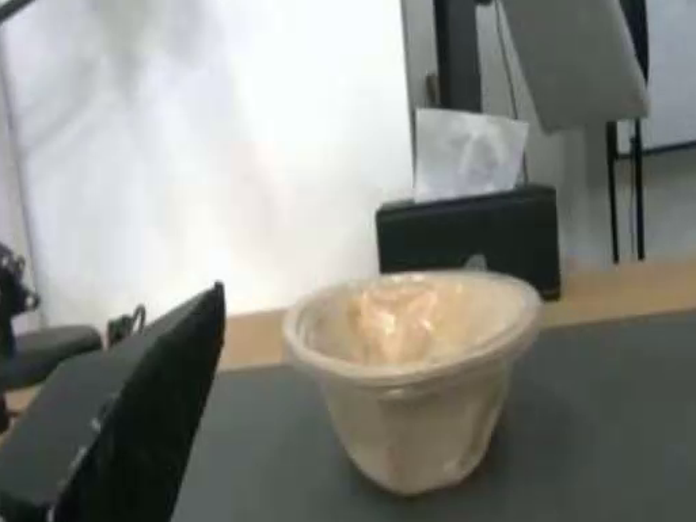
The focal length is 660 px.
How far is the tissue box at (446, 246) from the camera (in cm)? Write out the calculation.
Physical span ≈ 19.8 cm
Endpoints: (379, 250), (558, 241)
Apparent span = √((558 - 379)² + (250 - 241)²) = 179 px
Distance = focal length · physical span / apparent span = 660 · 19.8 / 179 = 73.0 cm
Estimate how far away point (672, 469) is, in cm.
35.5
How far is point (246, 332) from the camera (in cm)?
79.4
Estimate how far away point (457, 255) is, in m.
0.728
